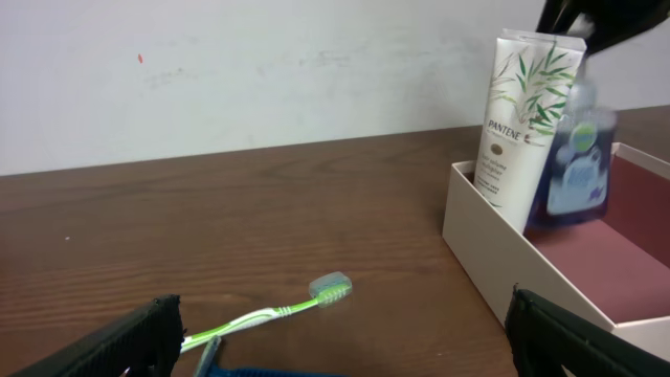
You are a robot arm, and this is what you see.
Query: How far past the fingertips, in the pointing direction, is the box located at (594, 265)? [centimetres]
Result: 19.6
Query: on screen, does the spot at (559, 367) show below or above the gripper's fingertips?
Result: below
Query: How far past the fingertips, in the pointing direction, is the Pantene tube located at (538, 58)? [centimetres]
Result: 17.7
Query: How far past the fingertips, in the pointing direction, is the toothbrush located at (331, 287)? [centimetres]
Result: 17.4
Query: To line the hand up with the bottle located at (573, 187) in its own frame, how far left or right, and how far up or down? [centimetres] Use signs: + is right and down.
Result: (20.3, 5.4)
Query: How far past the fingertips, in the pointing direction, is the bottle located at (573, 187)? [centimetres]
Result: 19.2
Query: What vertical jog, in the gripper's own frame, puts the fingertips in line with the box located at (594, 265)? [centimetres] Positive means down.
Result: 14.1
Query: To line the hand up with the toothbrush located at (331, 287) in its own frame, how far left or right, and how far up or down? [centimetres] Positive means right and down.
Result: (-0.6, 14.9)
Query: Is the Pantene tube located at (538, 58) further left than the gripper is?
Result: no
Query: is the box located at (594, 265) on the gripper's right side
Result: yes
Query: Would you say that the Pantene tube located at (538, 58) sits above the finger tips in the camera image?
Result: yes
